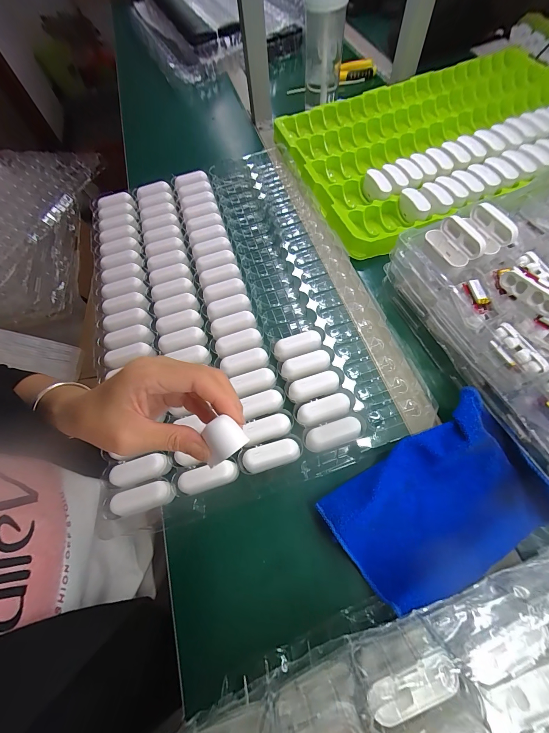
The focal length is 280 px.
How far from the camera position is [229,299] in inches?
15.87

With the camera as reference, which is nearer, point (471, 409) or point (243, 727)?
point (243, 727)

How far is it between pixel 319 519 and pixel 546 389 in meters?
0.26

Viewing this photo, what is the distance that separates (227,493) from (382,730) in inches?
8.19

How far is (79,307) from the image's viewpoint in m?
0.95

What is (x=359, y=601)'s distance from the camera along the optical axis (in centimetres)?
26.7

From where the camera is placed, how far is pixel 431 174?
1.528 feet

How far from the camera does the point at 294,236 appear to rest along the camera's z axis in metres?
0.48

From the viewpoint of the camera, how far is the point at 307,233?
1.557 feet

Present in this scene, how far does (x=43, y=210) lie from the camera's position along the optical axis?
2.637 ft

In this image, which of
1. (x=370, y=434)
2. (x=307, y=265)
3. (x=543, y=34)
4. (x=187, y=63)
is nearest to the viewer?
(x=370, y=434)

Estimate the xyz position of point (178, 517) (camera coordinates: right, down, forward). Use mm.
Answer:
(-108, 169, 315)

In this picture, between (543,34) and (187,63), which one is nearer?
(187,63)

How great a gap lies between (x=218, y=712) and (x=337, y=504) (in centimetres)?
17.5

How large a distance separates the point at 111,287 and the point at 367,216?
43.4cm

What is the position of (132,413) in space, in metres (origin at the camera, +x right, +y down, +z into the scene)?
(-0.102, 0.034, 0.200)

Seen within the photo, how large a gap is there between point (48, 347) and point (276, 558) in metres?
0.80

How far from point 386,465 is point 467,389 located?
0.12 metres

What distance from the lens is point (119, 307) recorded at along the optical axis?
0.41 m

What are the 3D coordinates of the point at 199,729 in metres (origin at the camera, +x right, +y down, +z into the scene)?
(-0.054, 0.259, 0.201)

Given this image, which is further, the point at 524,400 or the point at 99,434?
the point at 524,400

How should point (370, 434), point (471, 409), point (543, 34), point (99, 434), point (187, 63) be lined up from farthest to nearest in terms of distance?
point (543, 34), point (187, 63), point (370, 434), point (471, 409), point (99, 434)

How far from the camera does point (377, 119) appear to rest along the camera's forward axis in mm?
569
